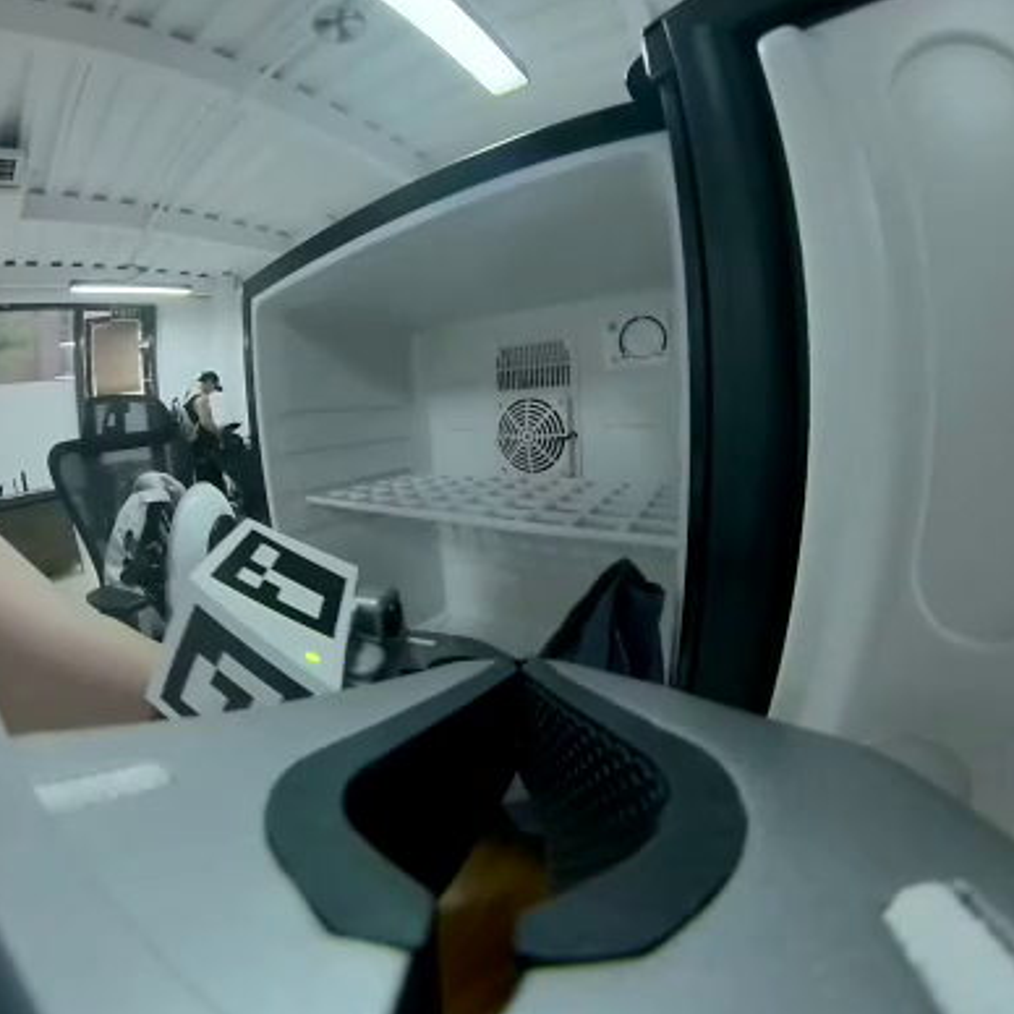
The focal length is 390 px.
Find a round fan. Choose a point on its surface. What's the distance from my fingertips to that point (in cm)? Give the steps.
Where the fingertips would meet: at (497, 653), depth: about 10.7 cm
Round fan: at (534, 435), depth: about 41.9 cm
Ahead = object depth - fingertip depth = 41.9 - 10.7 = 31.2 cm
Right of the fingertips: about 2.0 cm
Down from the fingertips: about -8.8 cm
Distance = sqrt(ahead^2 + right^2 + down^2) = sqrt(31.2^2 + 2.0^2 + (-8.8)^2) = 32.5 cm
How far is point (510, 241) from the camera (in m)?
0.246
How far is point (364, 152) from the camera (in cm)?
202.3
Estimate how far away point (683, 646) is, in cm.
13.0
